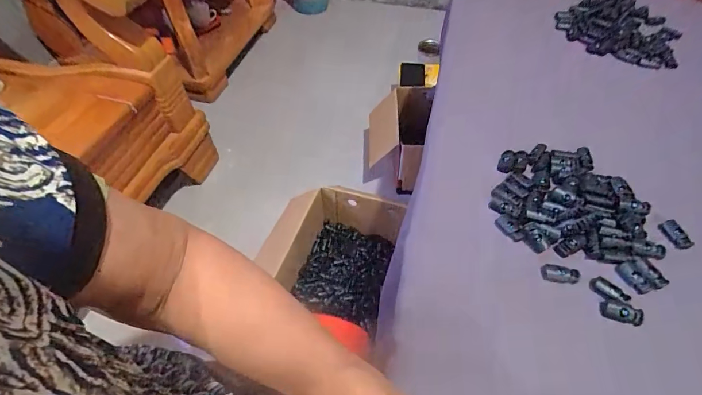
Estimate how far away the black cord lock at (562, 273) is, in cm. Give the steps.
Opposite edges: (540, 270), (580, 277)
Real size ≈ 3.5 cm
Size in the image = √((580 - 540)² + (277 - 270)²) = 41 px
Focal length ≈ 390 px
Depth = focal length · real size / size in the image = 390 · 3.5 / 41 = 33.3 cm
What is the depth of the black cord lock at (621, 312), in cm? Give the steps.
Opposite edges: (598, 306), (643, 318)
Real size ≈ 3.8 cm
Size in the image = √((643 - 598)² + (318 - 306)²) = 47 px
Depth = focal length · real size / size in the image = 390 · 3.8 / 47 = 31.5 cm
